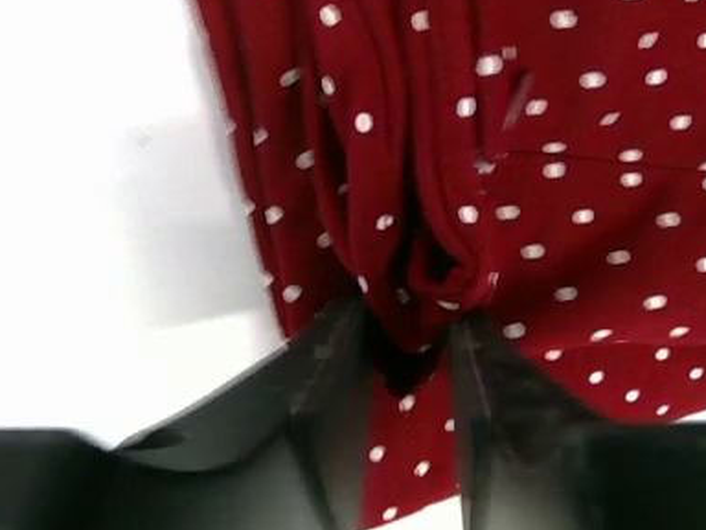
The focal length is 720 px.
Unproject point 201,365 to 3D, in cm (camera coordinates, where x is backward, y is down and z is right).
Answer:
(-16.0, 2.1, -3.2)

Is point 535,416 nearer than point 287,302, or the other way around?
point 535,416

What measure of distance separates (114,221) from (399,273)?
5.4 cm

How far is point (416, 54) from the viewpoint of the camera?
121mm

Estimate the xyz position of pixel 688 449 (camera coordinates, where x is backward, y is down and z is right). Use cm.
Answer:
(-3.3, 0.9, 1.6)

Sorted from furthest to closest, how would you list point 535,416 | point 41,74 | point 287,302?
point 287,302
point 41,74
point 535,416

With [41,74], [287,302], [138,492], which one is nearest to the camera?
[138,492]

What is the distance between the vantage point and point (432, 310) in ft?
0.456

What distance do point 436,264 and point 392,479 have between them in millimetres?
52

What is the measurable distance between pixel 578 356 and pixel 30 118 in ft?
0.384

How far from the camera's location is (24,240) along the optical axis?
5.43 inches

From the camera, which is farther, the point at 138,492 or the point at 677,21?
the point at 677,21

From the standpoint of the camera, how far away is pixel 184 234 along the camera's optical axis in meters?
0.144

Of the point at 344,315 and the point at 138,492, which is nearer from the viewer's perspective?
the point at 138,492

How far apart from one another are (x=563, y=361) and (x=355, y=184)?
0.211ft

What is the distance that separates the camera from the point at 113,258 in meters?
0.144

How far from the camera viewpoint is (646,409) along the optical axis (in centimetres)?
16.6

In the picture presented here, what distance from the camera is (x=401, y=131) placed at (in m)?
0.126

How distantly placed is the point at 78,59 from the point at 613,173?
0.100 m

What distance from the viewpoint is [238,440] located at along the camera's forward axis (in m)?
0.075

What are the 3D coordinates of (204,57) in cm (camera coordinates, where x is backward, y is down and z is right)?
(-12.8, -3.6, -2.6)

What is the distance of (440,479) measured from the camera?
0.162 m
